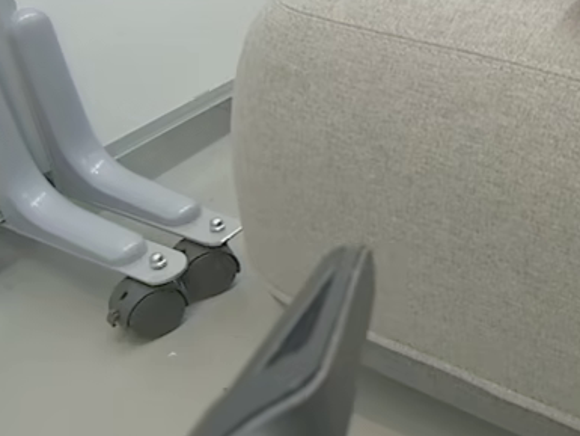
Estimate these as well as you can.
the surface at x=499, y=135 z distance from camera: 15 inches.
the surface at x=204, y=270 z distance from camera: 29 inches.
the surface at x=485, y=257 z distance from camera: 16 inches.
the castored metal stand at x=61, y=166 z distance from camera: 31 inches.
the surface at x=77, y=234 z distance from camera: 29 inches.
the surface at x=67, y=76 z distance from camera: 31 inches.
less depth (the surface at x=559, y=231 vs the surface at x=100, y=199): The surface at x=559, y=231.
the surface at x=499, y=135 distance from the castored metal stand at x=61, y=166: 21 inches.
